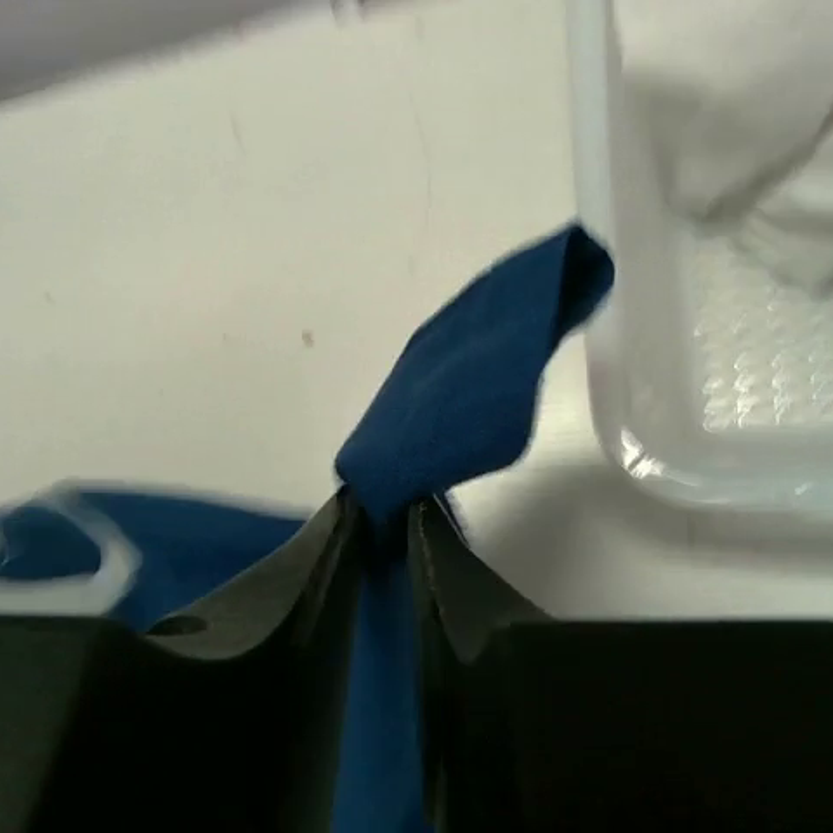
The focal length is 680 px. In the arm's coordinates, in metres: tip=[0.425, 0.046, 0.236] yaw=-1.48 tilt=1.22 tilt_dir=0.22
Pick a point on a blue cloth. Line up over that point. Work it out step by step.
Blue cloth: pixel (450, 417)
Going straight down, the gripper lands at: (384, 502)
Error right in the image ≈ 0.018 m
Error up in the image ≈ 0.013 m
Image right, in the arm's axes = (cos(yaw), sin(yaw)) = (cos(-1.48), sin(-1.48)) = (0.091, -0.996)
Image up, in the arm's axes = (-sin(yaw), cos(yaw)) = (0.996, 0.091)
Move = error right × image right + error up × image up = 0.018 × (0.091, -0.996) + 0.013 × (0.996, 0.091) = (0.015, -0.017) m
Target = tip + move = (0.425, 0.046) + (0.015, -0.017) = (0.440, 0.029) m
Distance to move = √(0.015² + (-0.017)²) = 0.023 m
Already lined up (within 0.02 m)? 0.023 ≥ 0.02, so no
